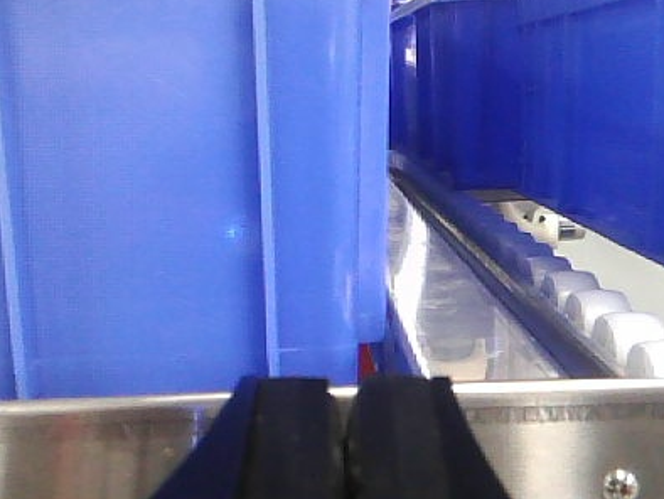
The camera is separated from the blue crate wall at (98, 113) by 21.4 centimeters.
The camera sees the point at (191, 336) at a depth of 24.8 centimeters.
The real-world distance between the point at (198, 280) and the blue crate wall at (98, 113) is approximately 5.7 centimeters.
